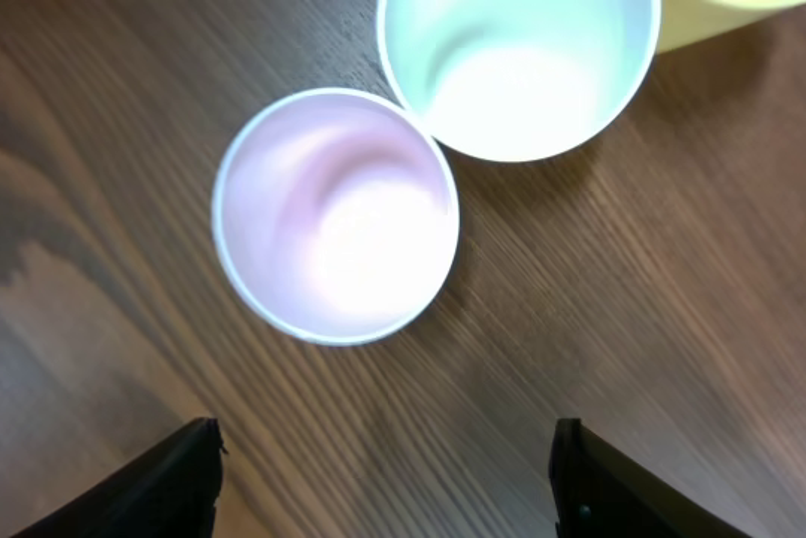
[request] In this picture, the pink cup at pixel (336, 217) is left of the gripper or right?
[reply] Left
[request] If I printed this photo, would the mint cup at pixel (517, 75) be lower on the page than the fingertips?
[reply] No
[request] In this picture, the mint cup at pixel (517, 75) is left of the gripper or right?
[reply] Right
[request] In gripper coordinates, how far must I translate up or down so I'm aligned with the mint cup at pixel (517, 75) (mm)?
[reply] Up 55mm
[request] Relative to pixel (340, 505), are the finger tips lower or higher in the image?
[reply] Higher
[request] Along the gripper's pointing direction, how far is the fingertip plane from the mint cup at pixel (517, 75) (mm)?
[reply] Approximately 159mm
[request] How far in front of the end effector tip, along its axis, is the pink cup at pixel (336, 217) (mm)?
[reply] Approximately 149mm
